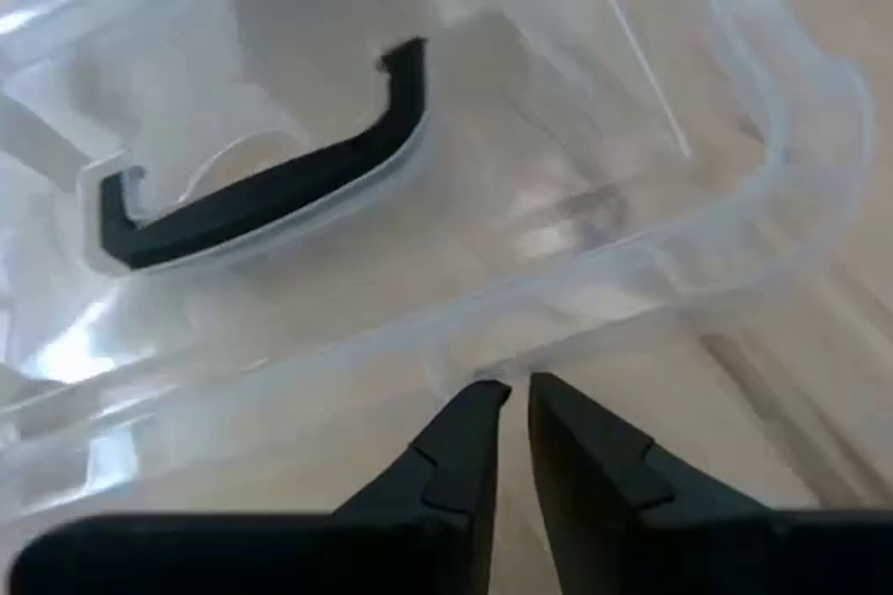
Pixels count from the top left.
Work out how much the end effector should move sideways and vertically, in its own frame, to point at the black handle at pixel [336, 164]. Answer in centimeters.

Left by 4.7 cm and up by 3.8 cm.

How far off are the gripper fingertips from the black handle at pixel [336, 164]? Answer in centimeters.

9.7 cm.

